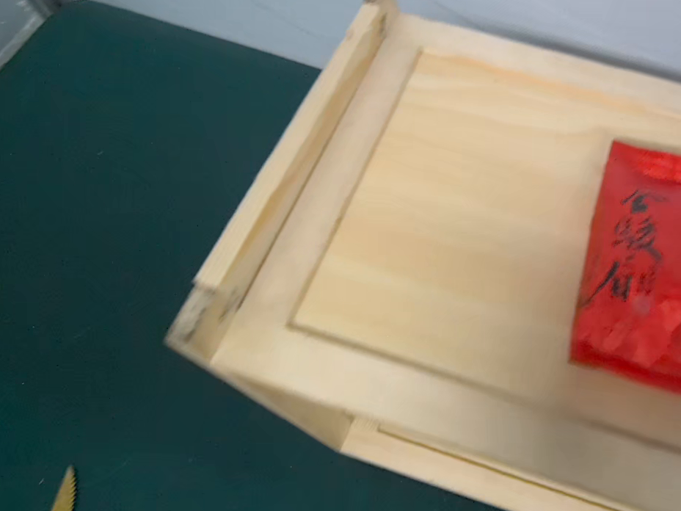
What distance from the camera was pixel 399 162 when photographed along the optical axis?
215mm

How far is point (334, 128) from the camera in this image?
0.742 feet

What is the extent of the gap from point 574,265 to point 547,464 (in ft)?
0.242

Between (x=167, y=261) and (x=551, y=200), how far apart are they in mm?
375

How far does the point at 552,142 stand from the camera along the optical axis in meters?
0.207

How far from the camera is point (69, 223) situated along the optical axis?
1.733ft

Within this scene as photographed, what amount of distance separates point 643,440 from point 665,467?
10 millimetres

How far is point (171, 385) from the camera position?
1.413ft

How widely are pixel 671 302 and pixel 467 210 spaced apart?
0.283 feet

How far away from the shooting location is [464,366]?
0.170 meters

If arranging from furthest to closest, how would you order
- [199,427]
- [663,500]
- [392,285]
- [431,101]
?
[199,427] > [431,101] > [392,285] > [663,500]

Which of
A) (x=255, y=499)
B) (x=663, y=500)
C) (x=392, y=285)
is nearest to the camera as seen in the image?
(x=663, y=500)

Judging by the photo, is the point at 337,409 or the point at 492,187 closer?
the point at 337,409

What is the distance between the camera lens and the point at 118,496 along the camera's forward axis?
1.306 ft

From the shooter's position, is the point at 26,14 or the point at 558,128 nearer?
the point at 558,128

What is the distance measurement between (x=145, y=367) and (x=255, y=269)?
0.282 meters

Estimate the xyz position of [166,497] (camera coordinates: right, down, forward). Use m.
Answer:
(-0.116, 0.162, 0.390)

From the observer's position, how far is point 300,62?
0.581m

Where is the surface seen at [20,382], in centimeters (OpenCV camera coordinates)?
(-23.4, 9.3, 45.9)

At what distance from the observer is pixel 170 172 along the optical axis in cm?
53.8

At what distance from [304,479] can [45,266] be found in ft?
0.961

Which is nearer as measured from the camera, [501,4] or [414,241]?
[414,241]

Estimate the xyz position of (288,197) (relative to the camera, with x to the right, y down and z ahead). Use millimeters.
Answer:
(-17, -21, 209)
